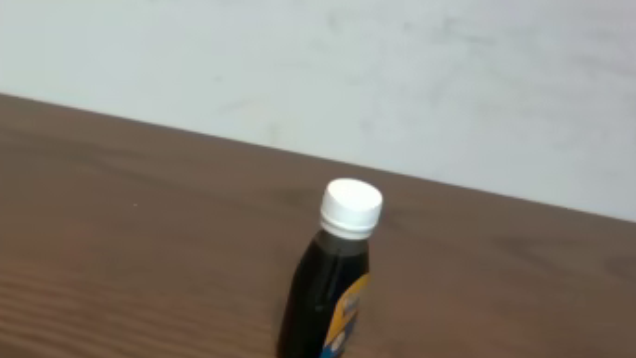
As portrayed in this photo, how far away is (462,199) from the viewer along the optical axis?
0.604 m

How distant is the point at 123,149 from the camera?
557 millimetres

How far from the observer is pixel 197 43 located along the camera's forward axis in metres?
0.573

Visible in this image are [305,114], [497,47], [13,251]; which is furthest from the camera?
[305,114]

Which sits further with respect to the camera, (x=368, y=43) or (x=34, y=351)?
(x=368, y=43)

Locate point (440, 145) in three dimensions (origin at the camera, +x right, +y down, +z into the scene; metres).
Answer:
(0.115, -0.030, 0.602)

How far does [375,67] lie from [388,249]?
0.179 metres

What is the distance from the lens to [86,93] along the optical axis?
0.601 m

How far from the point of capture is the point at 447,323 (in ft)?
1.367

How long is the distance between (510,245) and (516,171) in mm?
100

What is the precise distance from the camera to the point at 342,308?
326 millimetres

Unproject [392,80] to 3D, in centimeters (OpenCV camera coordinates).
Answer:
(6.6, -8.9, 57.8)

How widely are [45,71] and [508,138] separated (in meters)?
0.457

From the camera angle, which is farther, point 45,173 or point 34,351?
point 45,173

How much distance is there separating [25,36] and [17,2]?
3.1 centimetres

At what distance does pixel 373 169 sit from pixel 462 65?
0.414 ft

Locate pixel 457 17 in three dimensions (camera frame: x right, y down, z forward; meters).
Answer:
(0.116, -0.136, 0.550)

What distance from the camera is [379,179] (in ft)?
1.988

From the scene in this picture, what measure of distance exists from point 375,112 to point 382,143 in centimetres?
3.3

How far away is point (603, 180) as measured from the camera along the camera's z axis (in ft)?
1.993

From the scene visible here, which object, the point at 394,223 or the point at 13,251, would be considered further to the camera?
the point at 394,223

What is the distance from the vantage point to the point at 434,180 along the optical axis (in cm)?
62.4

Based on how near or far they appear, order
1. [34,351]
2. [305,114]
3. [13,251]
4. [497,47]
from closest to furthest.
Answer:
[34,351] < [13,251] < [497,47] < [305,114]
